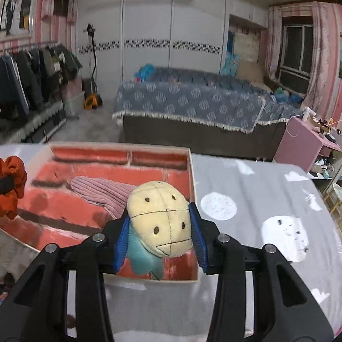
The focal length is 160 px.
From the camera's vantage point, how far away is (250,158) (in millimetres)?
1606

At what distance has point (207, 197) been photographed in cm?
26.9

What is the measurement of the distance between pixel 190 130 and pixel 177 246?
4.470ft

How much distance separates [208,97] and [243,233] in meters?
1.217

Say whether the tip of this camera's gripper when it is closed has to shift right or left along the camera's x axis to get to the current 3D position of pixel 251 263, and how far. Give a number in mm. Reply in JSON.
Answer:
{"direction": "right", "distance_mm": 48}

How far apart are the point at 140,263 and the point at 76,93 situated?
3.036 metres

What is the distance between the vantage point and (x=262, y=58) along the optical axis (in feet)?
7.763

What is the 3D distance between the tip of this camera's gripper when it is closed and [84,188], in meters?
0.080

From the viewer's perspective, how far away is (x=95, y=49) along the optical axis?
89.70 inches

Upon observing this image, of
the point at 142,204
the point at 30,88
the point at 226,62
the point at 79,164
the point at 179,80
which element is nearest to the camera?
the point at 142,204

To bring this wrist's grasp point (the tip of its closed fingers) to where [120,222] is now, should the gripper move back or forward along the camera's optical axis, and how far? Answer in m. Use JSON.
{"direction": "back", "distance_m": 0.039}

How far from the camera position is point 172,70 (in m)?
2.533

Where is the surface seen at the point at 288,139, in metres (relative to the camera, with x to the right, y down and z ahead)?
(1.207, -0.307, 1.316)

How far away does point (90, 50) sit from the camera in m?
2.275

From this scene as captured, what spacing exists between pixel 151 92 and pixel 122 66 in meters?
2.161

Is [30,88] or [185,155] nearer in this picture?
[185,155]

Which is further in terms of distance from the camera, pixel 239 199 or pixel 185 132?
pixel 185 132

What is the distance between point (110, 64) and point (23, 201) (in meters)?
3.287

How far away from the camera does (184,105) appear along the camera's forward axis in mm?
1240

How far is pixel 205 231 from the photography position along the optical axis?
8.3cm

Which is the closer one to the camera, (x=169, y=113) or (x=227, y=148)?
(x=169, y=113)

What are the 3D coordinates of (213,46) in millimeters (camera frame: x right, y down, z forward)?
(862, -2359, 2360)

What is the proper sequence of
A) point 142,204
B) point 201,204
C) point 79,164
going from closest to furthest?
point 142,204
point 201,204
point 79,164

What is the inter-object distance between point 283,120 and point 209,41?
222.4cm

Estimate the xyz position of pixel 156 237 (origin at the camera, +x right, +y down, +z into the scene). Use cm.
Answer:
(-0.9, 4.2, 9.7)

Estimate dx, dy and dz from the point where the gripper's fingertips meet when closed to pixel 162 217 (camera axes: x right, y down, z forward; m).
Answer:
(0.003, -0.004, -0.028)

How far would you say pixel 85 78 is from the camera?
244.2 centimetres
